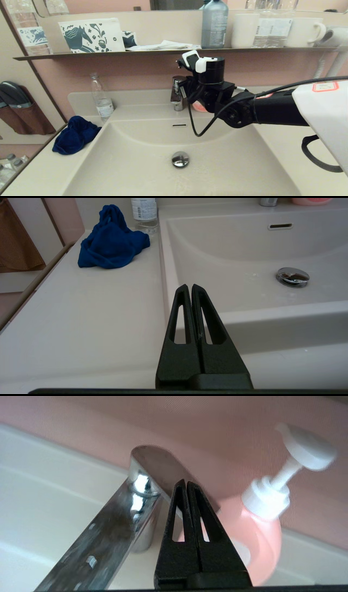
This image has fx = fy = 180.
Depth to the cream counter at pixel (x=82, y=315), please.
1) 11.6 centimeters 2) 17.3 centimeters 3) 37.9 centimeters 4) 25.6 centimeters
4) 25.6 centimeters
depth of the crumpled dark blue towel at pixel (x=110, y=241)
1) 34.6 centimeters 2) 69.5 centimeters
1) 34.6 centimeters
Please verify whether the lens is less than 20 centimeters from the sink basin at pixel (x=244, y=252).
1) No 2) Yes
1) No
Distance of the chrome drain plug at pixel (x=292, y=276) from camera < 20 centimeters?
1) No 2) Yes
1) No
